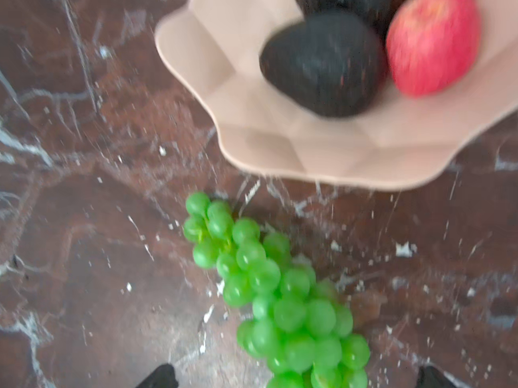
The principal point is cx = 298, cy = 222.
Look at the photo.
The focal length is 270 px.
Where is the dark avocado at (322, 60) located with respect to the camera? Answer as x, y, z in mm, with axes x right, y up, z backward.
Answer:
(18, 97, -172)
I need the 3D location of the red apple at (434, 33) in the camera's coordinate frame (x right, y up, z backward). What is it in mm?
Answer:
(85, 107, -162)
